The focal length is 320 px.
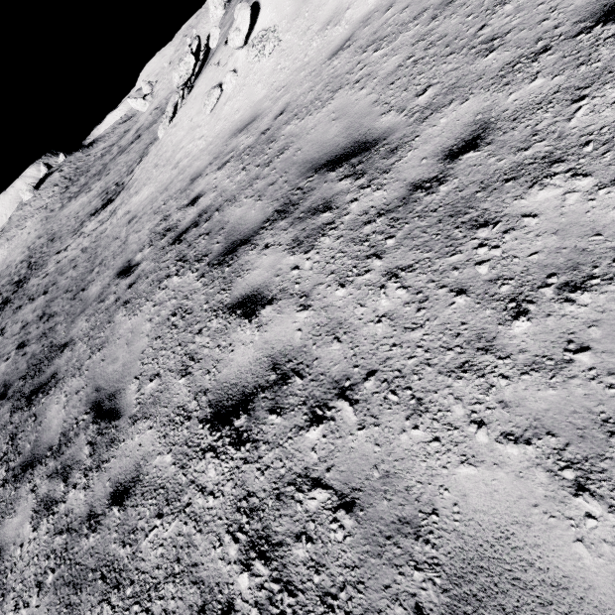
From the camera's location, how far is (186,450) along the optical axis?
265 centimetres

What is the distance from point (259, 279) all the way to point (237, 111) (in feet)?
19.8

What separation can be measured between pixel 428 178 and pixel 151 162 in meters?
12.5

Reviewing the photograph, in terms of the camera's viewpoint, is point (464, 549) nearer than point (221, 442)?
Yes

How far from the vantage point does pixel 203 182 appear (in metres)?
6.54

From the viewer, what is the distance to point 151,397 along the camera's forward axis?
340 cm

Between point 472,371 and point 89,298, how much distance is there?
8.92 m

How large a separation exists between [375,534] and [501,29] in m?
4.09

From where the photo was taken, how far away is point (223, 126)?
7772 millimetres

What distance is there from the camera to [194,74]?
16135mm

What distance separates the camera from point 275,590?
1682mm

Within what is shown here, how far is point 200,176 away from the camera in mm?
6926

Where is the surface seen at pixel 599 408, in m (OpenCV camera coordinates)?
(1.19, 0.41, 1.29)

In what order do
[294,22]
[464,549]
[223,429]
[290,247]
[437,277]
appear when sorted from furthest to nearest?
[294,22], [290,247], [223,429], [437,277], [464,549]

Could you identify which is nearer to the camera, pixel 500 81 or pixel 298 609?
pixel 298 609

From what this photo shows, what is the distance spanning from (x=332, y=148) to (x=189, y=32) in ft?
176

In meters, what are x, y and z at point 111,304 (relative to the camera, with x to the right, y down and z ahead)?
(-3.79, -0.07, 6.19)

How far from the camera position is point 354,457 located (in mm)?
1787

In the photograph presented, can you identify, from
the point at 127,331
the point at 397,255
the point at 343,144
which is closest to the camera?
the point at 397,255

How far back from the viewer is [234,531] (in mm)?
2005

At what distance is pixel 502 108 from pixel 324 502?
300 cm

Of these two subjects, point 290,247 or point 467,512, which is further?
point 290,247

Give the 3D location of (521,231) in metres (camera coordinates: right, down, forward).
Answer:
(1.26, -0.45, 1.85)
